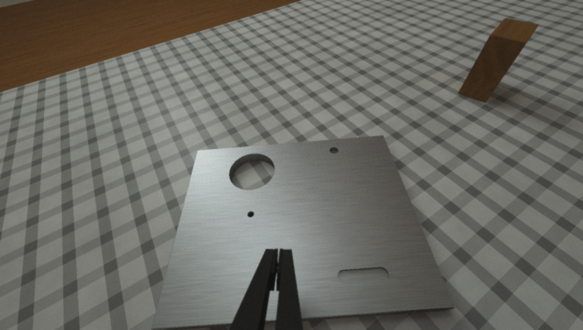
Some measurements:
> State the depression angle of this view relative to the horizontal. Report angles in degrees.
51
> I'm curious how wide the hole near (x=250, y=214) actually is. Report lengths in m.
0.006
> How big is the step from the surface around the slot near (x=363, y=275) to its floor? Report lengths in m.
0.003
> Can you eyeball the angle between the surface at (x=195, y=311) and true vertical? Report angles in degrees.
90
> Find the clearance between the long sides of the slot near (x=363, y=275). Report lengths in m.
0.010
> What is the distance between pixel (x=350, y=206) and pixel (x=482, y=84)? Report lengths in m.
0.239
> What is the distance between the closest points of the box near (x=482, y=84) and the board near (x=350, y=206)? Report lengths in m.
0.144
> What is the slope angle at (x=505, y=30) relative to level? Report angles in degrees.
0
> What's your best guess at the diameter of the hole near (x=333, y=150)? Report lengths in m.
0.009
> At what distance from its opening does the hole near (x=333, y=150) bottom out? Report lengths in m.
0.005
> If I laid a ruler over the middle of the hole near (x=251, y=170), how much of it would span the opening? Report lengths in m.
0.046
